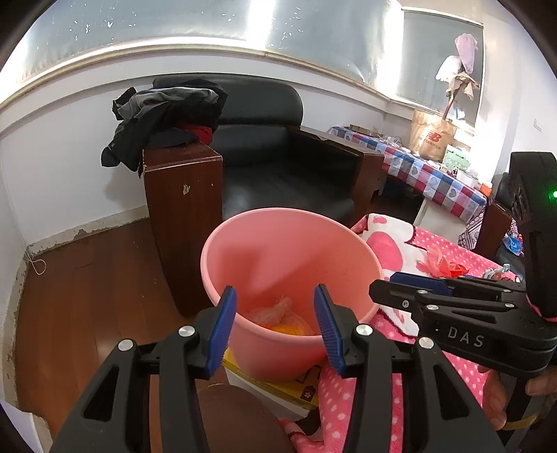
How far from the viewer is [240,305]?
14.54 inches

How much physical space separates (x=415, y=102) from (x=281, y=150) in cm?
163.9

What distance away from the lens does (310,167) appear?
960mm

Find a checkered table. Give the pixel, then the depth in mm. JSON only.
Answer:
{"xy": [428, 174], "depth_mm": 1055}

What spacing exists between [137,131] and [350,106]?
168.0cm

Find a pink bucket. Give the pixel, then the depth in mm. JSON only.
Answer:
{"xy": [288, 264], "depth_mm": 382}

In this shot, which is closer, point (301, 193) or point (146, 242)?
point (301, 193)

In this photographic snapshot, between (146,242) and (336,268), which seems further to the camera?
(146,242)

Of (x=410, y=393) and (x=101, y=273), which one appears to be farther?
(x=101, y=273)

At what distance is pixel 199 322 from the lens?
0.087 metres

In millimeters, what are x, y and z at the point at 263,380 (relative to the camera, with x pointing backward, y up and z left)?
(-315, -250, 24)

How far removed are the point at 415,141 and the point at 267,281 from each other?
1680 mm

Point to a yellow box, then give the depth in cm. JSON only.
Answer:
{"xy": [278, 387], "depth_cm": 31.6}

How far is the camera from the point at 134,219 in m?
1.079

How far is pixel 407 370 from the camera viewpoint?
0.201ft

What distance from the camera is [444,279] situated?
131 mm

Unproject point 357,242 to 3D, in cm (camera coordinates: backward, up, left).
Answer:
(-29.9, -0.7, -11.7)

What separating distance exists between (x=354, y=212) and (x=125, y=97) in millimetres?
964

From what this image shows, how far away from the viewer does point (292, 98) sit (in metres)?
1.013

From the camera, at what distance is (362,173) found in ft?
2.517
